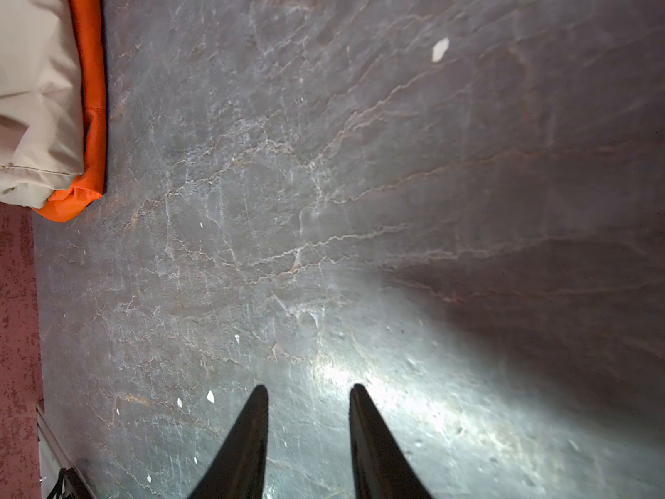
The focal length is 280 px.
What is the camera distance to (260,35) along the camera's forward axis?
0.15 m

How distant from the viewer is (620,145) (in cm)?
9.2

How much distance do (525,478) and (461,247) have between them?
0.08 metres

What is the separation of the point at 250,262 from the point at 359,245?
75 mm

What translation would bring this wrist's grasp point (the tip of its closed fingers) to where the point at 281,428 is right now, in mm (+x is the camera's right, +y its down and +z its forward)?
(-21, 54, 77)

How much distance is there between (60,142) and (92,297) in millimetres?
175

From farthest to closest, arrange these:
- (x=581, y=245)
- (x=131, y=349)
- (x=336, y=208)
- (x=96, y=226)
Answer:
1. (x=96, y=226)
2. (x=131, y=349)
3. (x=336, y=208)
4. (x=581, y=245)

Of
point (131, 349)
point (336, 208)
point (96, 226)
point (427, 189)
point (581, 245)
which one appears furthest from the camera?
point (96, 226)

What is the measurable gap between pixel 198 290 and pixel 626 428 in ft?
0.72

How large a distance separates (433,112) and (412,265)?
59 millimetres

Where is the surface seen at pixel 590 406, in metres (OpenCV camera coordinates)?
(0.082, 0.047, 0.100)

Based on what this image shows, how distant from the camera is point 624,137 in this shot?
9.1cm

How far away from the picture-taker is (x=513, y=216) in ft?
0.35

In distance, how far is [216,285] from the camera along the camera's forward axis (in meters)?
0.19

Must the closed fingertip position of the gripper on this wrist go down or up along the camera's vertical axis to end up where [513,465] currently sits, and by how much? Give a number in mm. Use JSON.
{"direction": "down", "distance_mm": 26}

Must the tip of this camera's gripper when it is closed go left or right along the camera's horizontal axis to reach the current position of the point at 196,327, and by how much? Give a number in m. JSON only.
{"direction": "left", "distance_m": 0.095}

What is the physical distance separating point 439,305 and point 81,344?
0.46 metres

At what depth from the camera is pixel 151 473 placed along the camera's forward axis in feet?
0.88

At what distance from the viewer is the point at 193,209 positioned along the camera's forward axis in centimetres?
20.1

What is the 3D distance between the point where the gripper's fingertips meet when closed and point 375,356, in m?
0.05

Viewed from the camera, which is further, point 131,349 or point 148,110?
point 131,349

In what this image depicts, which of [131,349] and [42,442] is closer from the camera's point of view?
[131,349]

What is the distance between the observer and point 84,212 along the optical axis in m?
0.31

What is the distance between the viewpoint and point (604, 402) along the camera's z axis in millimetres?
99

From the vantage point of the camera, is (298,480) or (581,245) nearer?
(581,245)

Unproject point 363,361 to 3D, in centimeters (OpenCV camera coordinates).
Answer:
(1.4, 5.1, 14.0)

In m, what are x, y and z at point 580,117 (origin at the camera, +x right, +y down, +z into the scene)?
(0.077, -0.039, 0.095)
